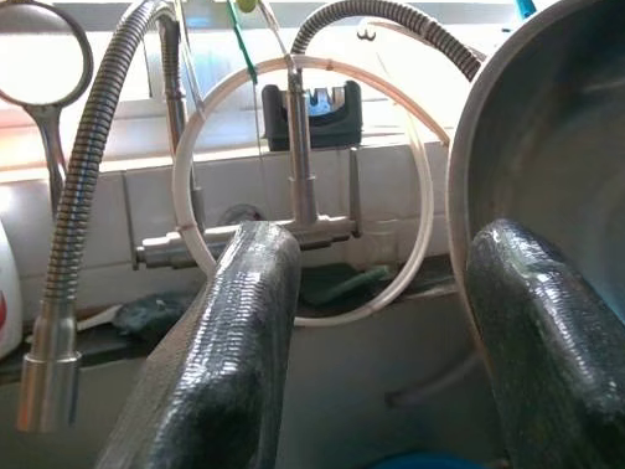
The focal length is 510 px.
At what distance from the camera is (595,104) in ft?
0.55

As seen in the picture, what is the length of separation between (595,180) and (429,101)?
28.5 cm

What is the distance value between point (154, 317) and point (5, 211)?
0.15 metres

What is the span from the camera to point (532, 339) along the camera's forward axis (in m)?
0.07

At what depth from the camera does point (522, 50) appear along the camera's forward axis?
0.15 meters

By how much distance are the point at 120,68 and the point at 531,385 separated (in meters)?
0.26

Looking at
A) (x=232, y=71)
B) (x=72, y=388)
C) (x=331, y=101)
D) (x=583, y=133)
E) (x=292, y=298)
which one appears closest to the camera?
(x=292, y=298)

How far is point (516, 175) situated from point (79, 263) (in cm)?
20.6

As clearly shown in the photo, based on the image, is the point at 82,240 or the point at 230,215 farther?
the point at 230,215

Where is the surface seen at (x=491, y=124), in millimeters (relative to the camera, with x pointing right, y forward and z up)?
(58, 154, 36)

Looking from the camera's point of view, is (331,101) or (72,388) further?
(331,101)

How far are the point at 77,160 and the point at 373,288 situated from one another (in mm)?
283

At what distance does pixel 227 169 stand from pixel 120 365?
184mm

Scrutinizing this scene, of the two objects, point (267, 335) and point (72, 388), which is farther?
point (72, 388)

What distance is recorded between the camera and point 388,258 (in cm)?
48.3

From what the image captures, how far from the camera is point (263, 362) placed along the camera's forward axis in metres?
0.07

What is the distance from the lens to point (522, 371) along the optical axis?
7.0cm

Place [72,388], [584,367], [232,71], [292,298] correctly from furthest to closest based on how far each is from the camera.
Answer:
[232,71] > [72,388] > [292,298] > [584,367]

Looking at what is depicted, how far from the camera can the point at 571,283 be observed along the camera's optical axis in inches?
2.76

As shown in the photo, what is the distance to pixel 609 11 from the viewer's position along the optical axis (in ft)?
0.49

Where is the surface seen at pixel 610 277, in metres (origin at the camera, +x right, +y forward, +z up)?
(0.100, 0.158, -0.015)

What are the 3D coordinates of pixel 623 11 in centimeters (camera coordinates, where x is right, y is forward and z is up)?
(10.2, 15.1, 7.3)

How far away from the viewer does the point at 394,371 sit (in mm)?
475
